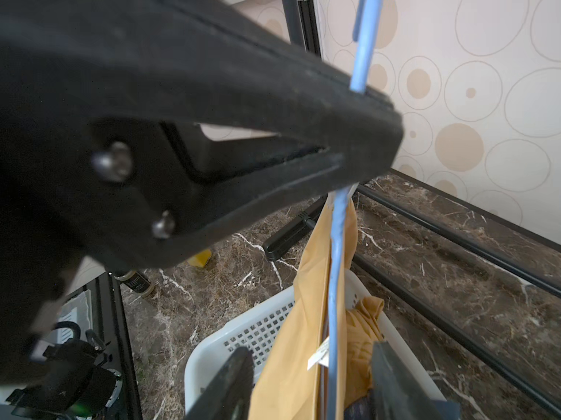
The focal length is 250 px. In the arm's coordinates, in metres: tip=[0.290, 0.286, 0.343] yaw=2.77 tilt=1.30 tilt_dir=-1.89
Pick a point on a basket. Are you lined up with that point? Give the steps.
Basket: pixel (251, 330)
Going straight down, the gripper lands: below the picture
Offset right in the picture ≈ -0.139 m
Offset up in the picture ≈ 0.123 m
Picture right, in the arm's axes = (cos(yaw), sin(yaw)) = (cos(2.77), sin(2.77)) = (-0.932, 0.363)
Picture up, in the arm's axes = (-sin(yaw), cos(yaw)) = (-0.363, -0.932)
Move = offset right × picture right + offset up × picture up = -0.139 × (-0.932, 0.363) + 0.123 × (-0.363, -0.932) = (0.085, -0.165) m
New position = tip + move = (0.290, 0.286) + (0.085, -0.165) = (0.375, 0.121) m
Length of the move = √(0.085² + (-0.165)²) = 0.186 m
Lined up (within 0.02 m)? 0.186 ≥ 0.02, so no
